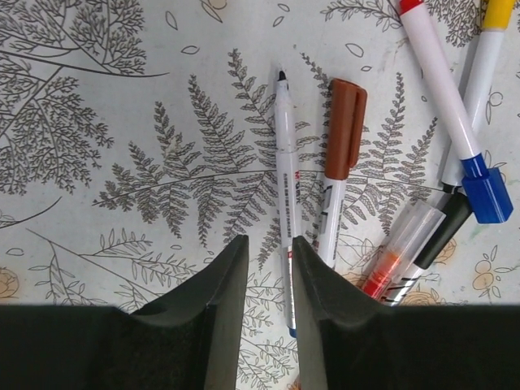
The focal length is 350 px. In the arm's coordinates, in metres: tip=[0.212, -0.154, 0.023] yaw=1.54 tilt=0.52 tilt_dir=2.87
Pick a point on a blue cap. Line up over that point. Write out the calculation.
Blue cap: pixel (483, 180)
Spot straight below the gripper: (264, 224)
Gap right in the image ≈ 0.093 m
Gap up in the image ≈ 0.025 m
Image right, in the arm's axes = (cos(yaw), sin(yaw)) = (cos(1.54), sin(1.54)) = (0.031, 1.000)
Image up, in the arm's axes = (-sin(yaw), cos(yaw)) = (-1.000, 0.031)
Move = gap right * image right + gap up * image up = 0.093 * (0.031, 1.000) + 0.025 * (-1.000, 0.031) = (-0.022, 0.094) m
Target = tip + move = (0.212, -0.154) + (-0.022, 0.094) = (0.190, -0.060) m
Distance to move = sqrt((-0.022)^2 + 0.094^2) = 0.097 m
Lined up to begin with (within 0.02 m)? 0.097 >= 0.02, so no
